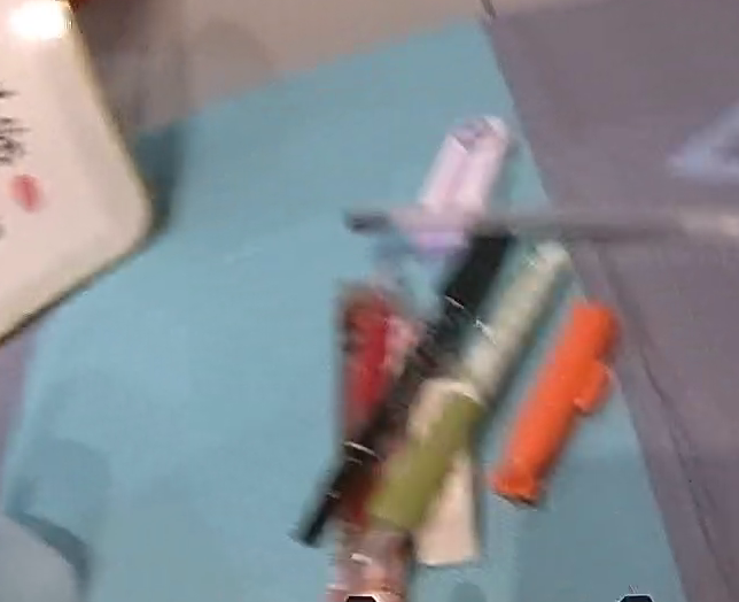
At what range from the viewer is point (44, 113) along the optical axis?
13.08 inches

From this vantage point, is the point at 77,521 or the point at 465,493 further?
the point at 77,521

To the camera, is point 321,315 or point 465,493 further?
point 321,315

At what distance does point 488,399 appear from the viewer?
196 mm

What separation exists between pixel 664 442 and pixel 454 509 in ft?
0.20

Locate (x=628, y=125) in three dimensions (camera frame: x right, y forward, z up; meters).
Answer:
(0.108, 0.286, 0.079)

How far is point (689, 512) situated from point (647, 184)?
0.456 ft

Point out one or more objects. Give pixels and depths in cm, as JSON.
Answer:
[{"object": "loose pens", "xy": [453, 361], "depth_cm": 20.3}, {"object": "orange marker", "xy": [559, 401], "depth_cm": 18.8}]

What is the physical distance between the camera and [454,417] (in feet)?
0.61

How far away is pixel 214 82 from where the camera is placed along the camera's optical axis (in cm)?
64.3

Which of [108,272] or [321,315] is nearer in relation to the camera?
[321,315]

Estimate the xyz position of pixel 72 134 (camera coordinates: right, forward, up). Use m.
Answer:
(-0.154, 0.337, 0.089)

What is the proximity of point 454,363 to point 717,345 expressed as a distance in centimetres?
8.0

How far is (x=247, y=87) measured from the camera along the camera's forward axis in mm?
647

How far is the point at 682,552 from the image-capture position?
0.15m

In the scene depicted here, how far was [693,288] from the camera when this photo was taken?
211 mm

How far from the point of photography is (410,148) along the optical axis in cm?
33.1

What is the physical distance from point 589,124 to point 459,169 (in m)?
0.07
